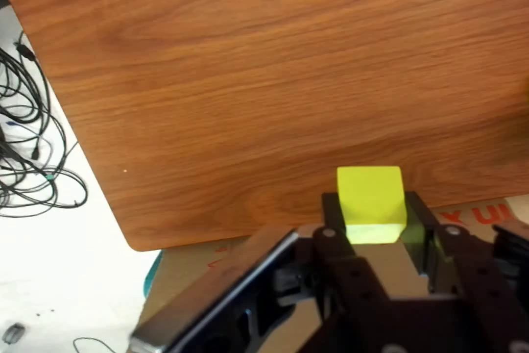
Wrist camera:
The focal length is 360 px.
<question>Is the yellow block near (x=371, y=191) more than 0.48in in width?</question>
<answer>yes</answer>
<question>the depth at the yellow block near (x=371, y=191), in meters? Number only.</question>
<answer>0.167</answer>
